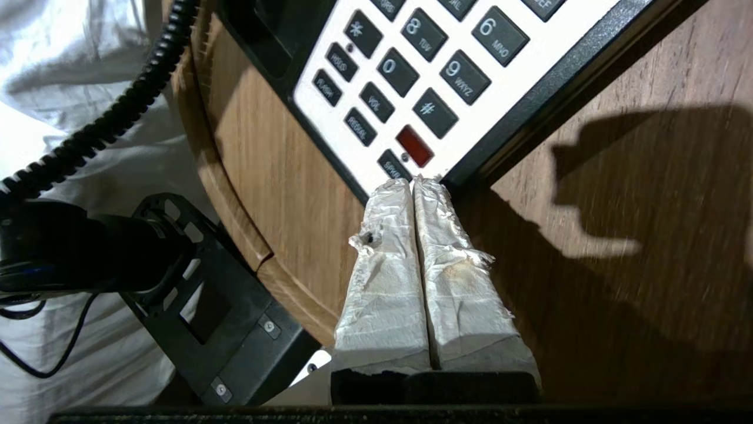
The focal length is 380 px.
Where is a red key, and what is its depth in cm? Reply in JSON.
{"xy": [415, 146], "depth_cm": 13.6}
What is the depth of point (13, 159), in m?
0.424
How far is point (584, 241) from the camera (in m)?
0.147
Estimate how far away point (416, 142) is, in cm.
13.5
